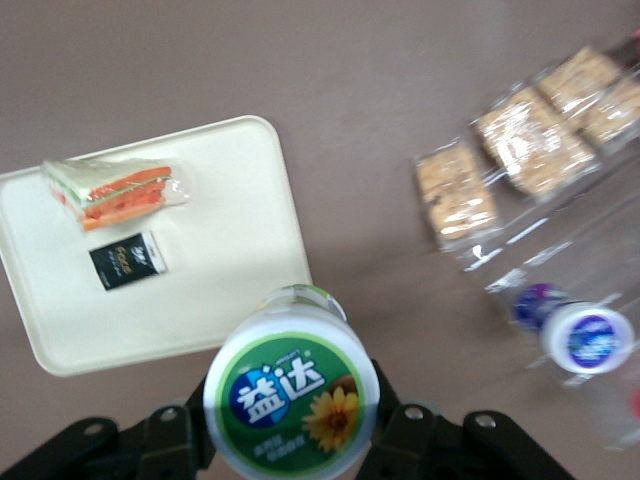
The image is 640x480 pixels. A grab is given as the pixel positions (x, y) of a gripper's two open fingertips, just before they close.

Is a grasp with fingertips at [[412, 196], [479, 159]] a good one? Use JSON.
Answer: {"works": true}

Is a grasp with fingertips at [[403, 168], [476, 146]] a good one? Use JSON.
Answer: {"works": false, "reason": "slips"}

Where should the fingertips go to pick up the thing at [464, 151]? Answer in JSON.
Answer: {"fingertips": [[415, 206], [490, 185]]}

